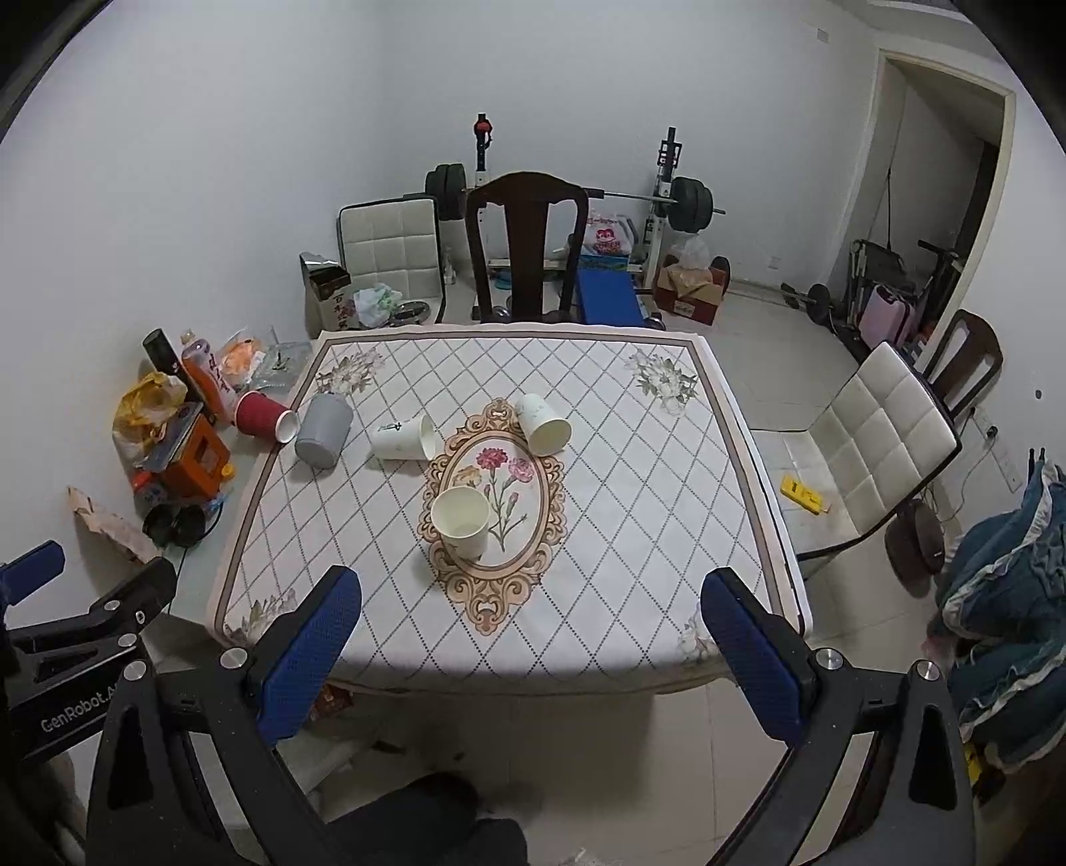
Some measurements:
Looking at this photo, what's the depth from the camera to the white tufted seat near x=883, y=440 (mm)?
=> around 800 mm
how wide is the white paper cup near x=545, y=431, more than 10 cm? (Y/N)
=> N
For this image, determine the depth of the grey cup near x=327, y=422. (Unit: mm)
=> around 613 mm
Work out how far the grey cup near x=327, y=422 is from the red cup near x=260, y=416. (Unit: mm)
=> around 158 mm
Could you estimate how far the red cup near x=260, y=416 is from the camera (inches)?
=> around 24.7 in
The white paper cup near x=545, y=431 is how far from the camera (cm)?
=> around 62.5 cm
